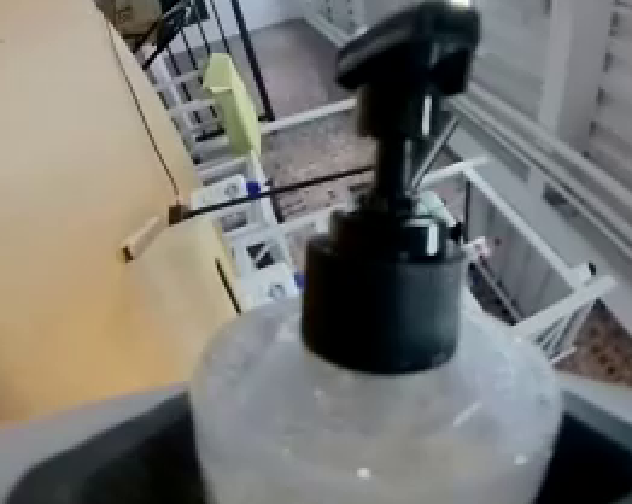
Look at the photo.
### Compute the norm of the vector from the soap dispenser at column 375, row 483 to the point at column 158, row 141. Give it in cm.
Approx. 64.4 cm

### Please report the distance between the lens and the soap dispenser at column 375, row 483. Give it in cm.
Approx. 7.3 cm

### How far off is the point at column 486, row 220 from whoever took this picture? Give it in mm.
Approx. 1786 mm

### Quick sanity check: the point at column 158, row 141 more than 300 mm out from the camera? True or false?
True

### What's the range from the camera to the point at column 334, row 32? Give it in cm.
Approx. 444.6 cm

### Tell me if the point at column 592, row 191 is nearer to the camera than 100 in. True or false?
True

